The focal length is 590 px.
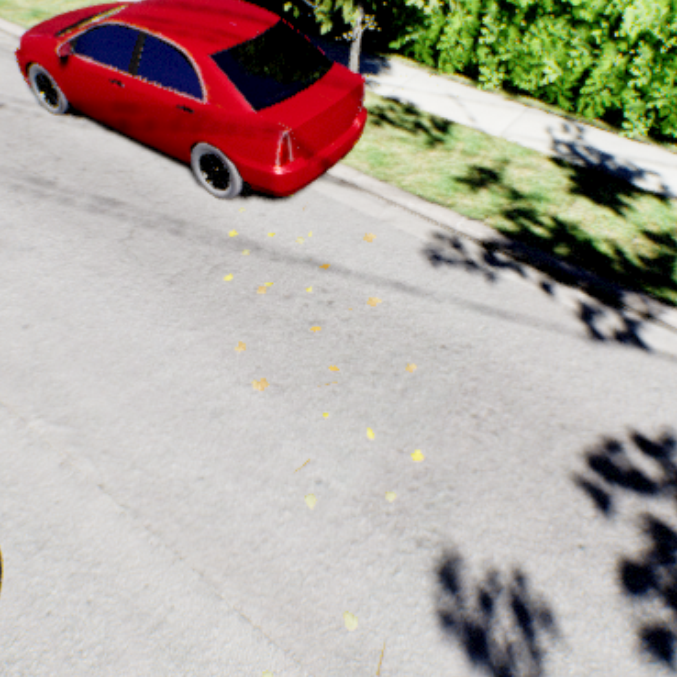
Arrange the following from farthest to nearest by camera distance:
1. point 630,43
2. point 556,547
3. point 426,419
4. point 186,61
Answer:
1. point 630,43
2. point 186,61
3. point 426,419
4. point 556,547

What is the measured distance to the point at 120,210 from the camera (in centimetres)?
631

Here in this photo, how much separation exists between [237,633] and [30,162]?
5.82m

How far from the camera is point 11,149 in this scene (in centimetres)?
687

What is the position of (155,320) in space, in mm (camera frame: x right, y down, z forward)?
(-1717, -190, 5354)

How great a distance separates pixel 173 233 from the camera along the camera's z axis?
20.1 ft

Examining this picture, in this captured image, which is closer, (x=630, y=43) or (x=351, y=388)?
(x=351, y=388)

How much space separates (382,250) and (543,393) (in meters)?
2.15

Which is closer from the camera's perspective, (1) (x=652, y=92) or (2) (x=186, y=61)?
(2) (x=186, y=61)

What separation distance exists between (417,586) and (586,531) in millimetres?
1322

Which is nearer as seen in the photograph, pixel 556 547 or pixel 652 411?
pixel 556 547

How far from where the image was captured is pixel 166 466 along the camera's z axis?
447 centimetres

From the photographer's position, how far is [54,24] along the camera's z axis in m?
7.04

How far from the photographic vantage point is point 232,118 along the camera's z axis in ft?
18.9

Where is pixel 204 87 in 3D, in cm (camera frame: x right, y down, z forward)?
(-142, -265, 579)

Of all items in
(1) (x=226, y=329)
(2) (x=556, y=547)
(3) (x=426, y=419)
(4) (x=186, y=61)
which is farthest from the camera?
(4) (x=186, y=61)

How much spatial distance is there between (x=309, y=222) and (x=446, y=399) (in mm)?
2557

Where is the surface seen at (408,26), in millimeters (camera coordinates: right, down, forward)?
(1087, -4922, 8765)

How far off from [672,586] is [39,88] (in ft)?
28.0

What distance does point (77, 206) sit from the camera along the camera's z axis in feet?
20.6

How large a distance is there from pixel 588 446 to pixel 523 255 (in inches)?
86.3

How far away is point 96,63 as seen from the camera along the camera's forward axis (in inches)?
251

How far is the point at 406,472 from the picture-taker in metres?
4.67
